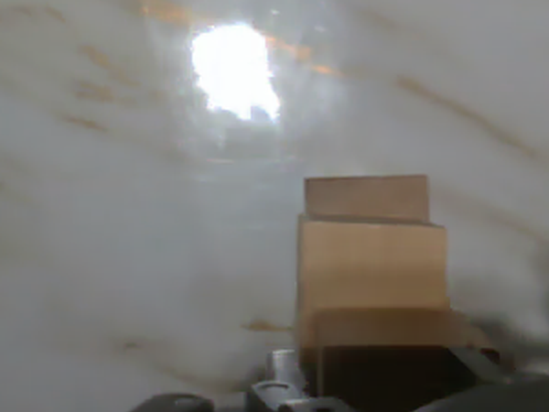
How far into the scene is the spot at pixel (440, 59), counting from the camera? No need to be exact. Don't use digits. Eighteen inches
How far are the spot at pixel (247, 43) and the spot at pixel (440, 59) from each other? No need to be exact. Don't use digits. Four inches
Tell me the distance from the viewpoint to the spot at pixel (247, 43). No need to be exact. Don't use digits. Eighteen inches
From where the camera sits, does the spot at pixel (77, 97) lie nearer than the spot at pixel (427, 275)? No
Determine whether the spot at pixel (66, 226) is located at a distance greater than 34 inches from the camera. No
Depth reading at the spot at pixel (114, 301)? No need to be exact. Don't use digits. Eighteen inches
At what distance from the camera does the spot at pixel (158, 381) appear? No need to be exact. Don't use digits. Eighteen inches
